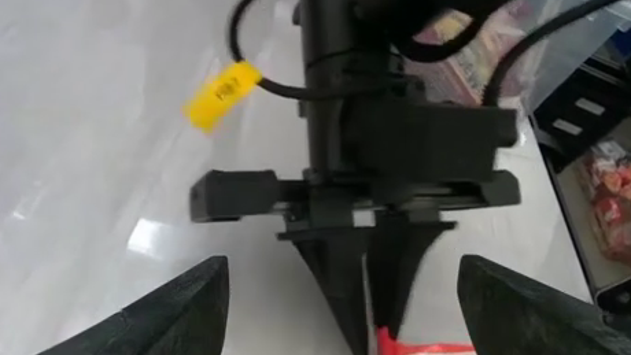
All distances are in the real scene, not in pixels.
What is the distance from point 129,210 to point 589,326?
0.783ft

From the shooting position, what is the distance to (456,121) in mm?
179

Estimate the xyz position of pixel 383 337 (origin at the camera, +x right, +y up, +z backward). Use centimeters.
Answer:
(3.7, -8.8, -23.8)

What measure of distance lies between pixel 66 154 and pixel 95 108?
44mm

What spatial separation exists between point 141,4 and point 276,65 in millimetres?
127

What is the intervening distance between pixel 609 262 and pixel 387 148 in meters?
2.13

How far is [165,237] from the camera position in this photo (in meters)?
0.25

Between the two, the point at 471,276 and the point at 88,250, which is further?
the point at 88,250

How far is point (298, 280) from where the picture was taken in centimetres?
26.4

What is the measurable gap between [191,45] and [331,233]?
0.24 meters

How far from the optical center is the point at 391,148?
19.0 cm

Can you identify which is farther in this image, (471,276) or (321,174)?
(321,174)

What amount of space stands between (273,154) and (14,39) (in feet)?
0.65

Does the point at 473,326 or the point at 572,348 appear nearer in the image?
the point at 572,348

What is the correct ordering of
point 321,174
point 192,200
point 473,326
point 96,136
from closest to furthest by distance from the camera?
point 473,326 < point 192,200 < point 321,174 < point 96,136

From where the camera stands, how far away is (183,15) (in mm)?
403

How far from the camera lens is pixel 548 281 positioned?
341 mm

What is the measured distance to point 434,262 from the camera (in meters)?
0.32

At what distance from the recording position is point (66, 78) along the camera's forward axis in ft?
1.00

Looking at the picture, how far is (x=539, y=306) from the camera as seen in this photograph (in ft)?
0.25

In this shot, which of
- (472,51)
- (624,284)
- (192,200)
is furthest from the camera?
(472,51)

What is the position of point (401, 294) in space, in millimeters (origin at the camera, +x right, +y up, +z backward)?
(45, -62, -234)

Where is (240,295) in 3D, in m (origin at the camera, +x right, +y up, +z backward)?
(-0.042, -0.066, -0.244)
